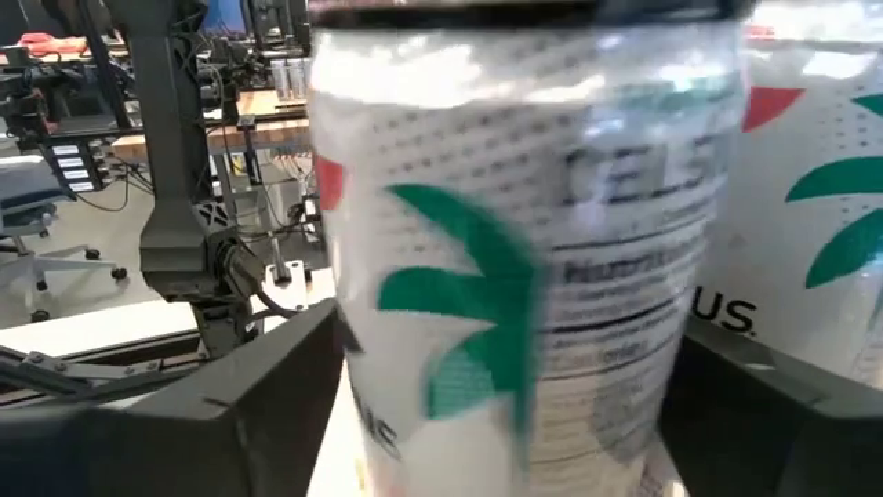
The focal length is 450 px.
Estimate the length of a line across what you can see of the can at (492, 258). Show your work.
Physical size: about 5.9 cm
Edges: (331, 258), (698, 259)
Apparent size = sqrt((698 - 331)^2 + (259 - 258)^2) = 367 px
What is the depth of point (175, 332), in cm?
53.1
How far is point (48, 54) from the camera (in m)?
1.673
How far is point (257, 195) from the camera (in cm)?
265.3
